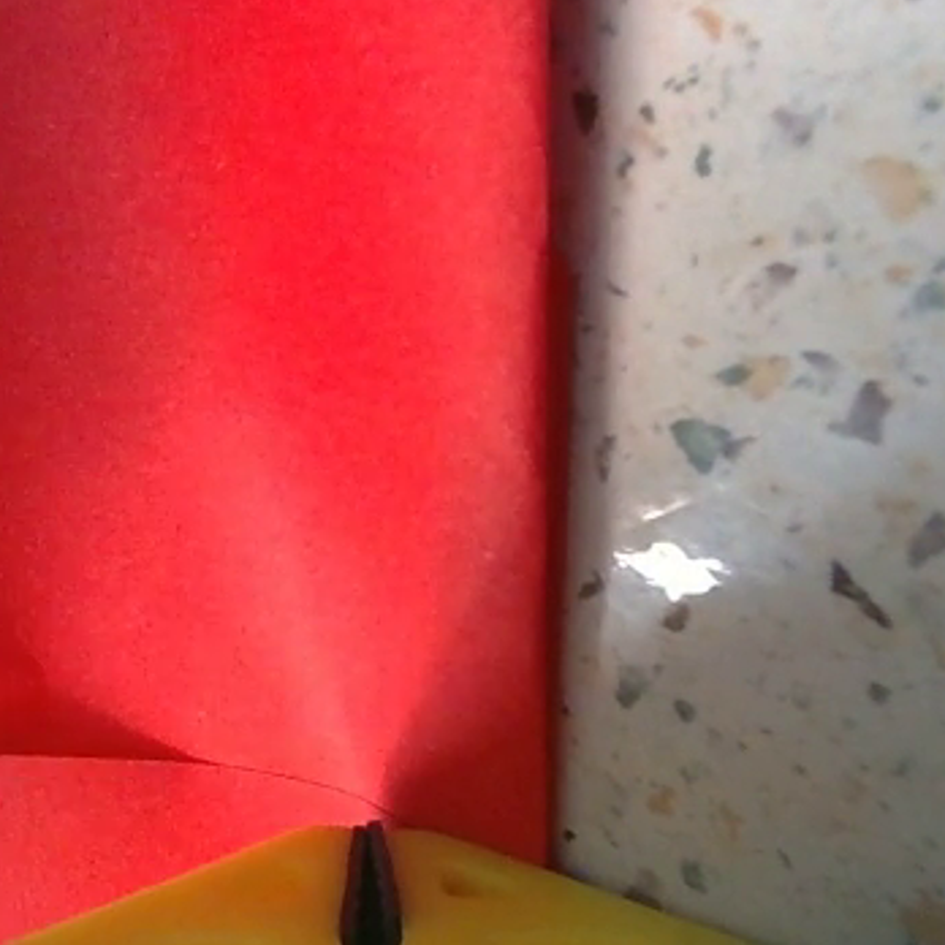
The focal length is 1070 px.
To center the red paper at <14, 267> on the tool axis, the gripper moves 28 mm left and 50 mm up.
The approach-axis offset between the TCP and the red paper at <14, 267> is 15 mm.
